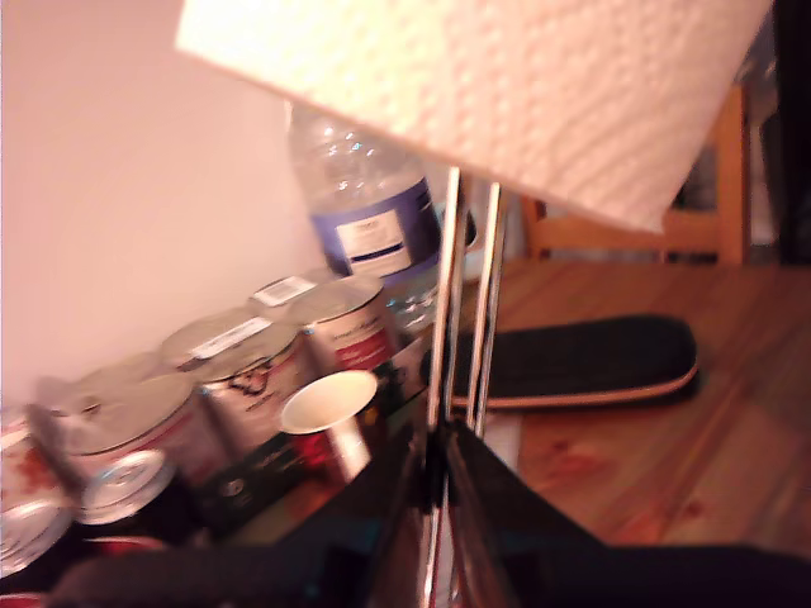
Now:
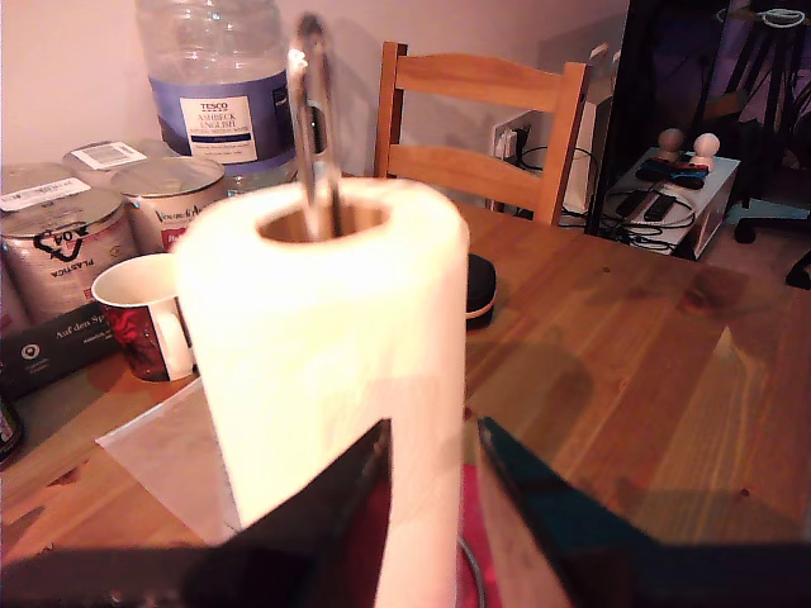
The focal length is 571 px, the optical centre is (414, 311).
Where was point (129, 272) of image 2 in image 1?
[312, 396]
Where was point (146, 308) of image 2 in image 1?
[330, 430]
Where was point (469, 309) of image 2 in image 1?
[668, 379]
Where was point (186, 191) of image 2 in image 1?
[352, 309]
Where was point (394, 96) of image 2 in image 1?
hidden
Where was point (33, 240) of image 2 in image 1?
[228, 381]
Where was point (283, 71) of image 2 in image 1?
[422, 179]
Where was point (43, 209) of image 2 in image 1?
[234, 351]
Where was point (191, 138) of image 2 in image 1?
[351, 259]
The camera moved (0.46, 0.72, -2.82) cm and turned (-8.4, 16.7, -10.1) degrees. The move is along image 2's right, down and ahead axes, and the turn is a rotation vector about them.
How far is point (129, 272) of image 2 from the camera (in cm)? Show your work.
In image 1: (312, 396)
Lens distortion: small
Without the rotation = (312, 396) rotated by (8.4, -16.7, 10.1) degrees = (120, 279)
Parallax in x = 120 − 129 = -9 px, too small to triangulate
Estimated depth ≈ 48.0 cm
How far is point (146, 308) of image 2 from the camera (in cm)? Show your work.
In image 1: (330, 430)
Lens distortion: small
Without the rotation = (330, 430) rotated by (8.4, -16.7, 10.1) degrees = (137, 318)
Parallax in y = 318 − 308 = 10 px
Pixels from centre = 318 − 311 = 7 px
Depth = (focal length × move down − pixels from centre × move ahead) / parallax = (571 × 0.72 − 7 × (-2.82)) / 10 = (411.12 − (-19.74)) / 10 = 430.86 / 10 = 43.1 cm
